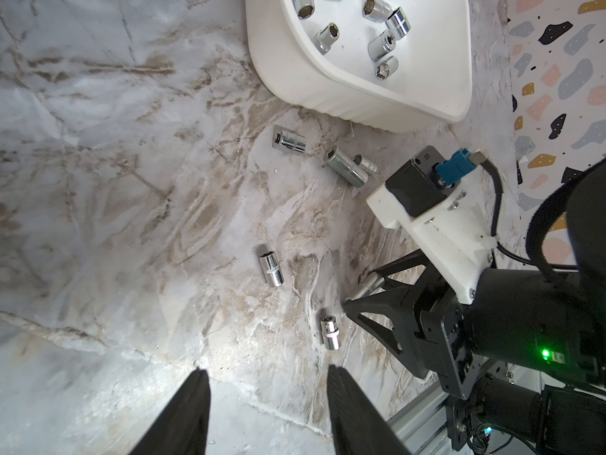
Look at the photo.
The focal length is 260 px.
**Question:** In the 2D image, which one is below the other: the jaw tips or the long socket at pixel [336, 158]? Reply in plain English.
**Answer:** The jaw tips appear below the long socket at pixel [336, 158] in the 2D image.

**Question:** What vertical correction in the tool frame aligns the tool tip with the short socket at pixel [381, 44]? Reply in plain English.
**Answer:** Shift 0.134 m up to line up.

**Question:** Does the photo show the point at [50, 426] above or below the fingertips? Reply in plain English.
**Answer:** The point at [50, 426] appears below the fingertips in the photo.

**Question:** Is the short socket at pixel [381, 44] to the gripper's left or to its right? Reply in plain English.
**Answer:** For the short socket at pixel [381, 44], it's right.

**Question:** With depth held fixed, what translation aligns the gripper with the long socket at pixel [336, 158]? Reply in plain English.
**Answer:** Shift it 0.060 m right and 0.042 m up.

